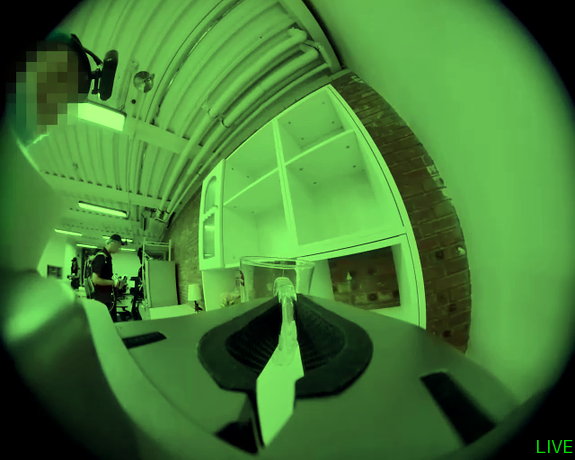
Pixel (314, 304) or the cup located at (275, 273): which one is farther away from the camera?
the cup located at (275, 273)
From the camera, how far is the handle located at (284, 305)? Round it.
approximately 10 cm
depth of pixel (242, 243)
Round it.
approximately 73 cm
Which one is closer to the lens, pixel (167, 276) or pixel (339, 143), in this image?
pixel (339, 143)
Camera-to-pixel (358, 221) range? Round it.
approximately 53 cm
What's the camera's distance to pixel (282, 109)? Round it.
approximately 105 cm
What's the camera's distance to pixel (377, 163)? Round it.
approximately 30 cm
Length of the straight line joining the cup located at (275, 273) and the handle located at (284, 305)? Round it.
approximately 3 cm
